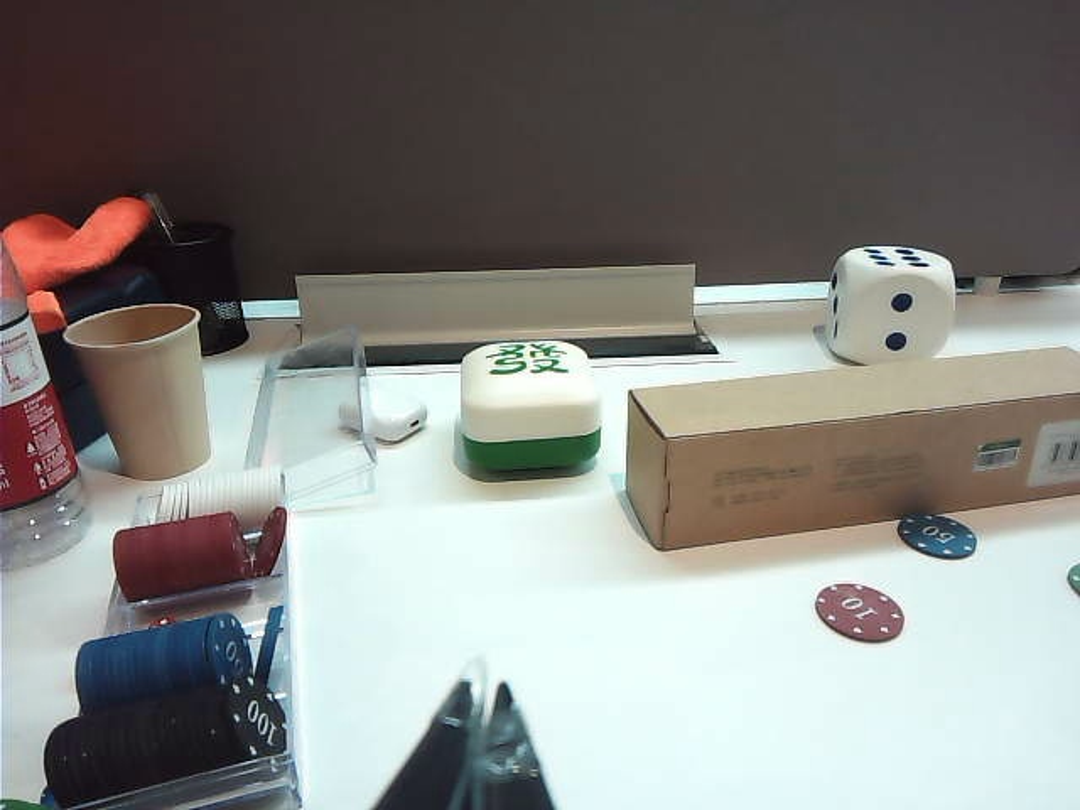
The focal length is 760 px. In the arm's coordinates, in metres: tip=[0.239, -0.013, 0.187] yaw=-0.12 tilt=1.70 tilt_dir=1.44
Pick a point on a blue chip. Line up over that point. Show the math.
Blue chip: pixel (935, 535)
Spot straight below the gripper: below the image
Offset right in the image ~ 0.202 m
Offset up in the image ~ 0.285 m
Image right, in the arm's axes = (cos(yaw), sin(yaw)) = (cos(-0.12), sin(-0.12)) = (0.993, -0.120)
Image up, in the arm's axes = (-sin(yaw), cos(yaw)) = (0.120, 0.993)
Move = offset right * image right + offset up * image up = 0.202 * (0.993, -0.120) + 0.285 * (0.120, 0.993) = (0.235, 0.259) m
Goal = tip + move = (0.239, -0.013) + (0.235, 0.259) = (0.474, 0.246) m
Distance to move = sqrt(0.235**2 + 0.259**2) = 0.350 m
Lined up to begin with (within 0.02 m)? 0.350 >= 0.02, so no
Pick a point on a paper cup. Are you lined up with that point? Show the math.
Paper cup: pixel (137, 353)
Spot straight below the gripper: below the image
Offset right in the image ~ -0.236 m
Offset up in the image ~ 0.347 m
Image right, in the arm's axes = (cos(yaw), sin(yaw)) = (cos(-0.12), sin(-0.12)) = (0.993, -0.120)
Image up, in the arm's axes = (-sin(yaw), cos(yaw)) = (0.120, 0.993)
Move = offset right * image right + offset up * image up = -0.236 * (0.993, -0.120) + 0.347 * (0.120, 0.993) = (-0.193, 0.373) m
Goal = tip + move = (0.239, -0.013) + (-0.193, 0.373) = (0.046, 0.360) m
Distance to move = sqrt((-0.193)**2 + 0.373**2) = 0.420 m
Lined up (within 0.02 m)? 0.420 >= 0.02, so no
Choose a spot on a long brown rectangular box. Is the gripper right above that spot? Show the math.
Long brown rectangular box: pixel (733, 459)
Spot straight below the gripper: below the image
Offset right in the image ~ 0.093 m
Offset up in the image ~ 0.280 m
Image right, in the arm's axes = (cos(yaw), sin(yaw)) = (cos(-0.12), sin(-0.12)) = (0.993, -0.120)
Image up, in the arm's axes = (-sin(yaw), cos(yaw)) = (0.120, 0.993)
Move = offset right * image right + offset up * image up = 0.093 * (0.993, -0.120) + 0.280 * (0.120, 0.993) = (0.126, 0.267) m
Goal = tip + move = (0.239, -0.013) + (0.126, 0.267) = (0.365, 0.254) m
Distance to move = sqrt(0.126**2 + 0.267**2) = 0.295 m
Lined up (within 0.02 m)? 0.295 >= 0.02, so no
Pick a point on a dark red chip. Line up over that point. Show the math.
Dark red chip: pixel (856, 611)
Spot straight below the gripper: below the image
Offset right in the image ~ 0.139 m
Offset up in the image ~ 0.225 m
Image right, in the arm's axes = (cos(yaw), sin(yaw)) = (cos(-0.12), sin(-0.12)) = (0.993, -0.120)
Image up, in the arm's axes = (-sin(yaw), cos(yaw)) = (0.120, 0.993)
Move = offset right * image right + offset up * image up = 0.139 * (0.993, -0.120) + 0.225 * (0.120, 0.993) = (0.165, 0.207) m
Goal = tip + move = (0.239, -0.013) + (0.165, 0.207) = (0.404, 0.194) m
Distance to move = sqrt(0.165**2 + 0.207**2) = 0.265 m
Lined up to begin with (within 0.02 m)? 0.265 >= 0.02, so no
